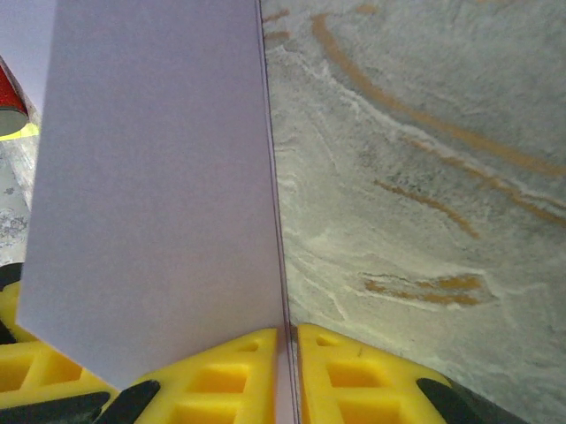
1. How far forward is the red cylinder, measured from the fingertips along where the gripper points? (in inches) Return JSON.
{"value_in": 8.2}
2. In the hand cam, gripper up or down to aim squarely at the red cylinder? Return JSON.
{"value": "up"}
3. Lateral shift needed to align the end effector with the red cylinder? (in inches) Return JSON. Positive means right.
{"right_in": -8.4}
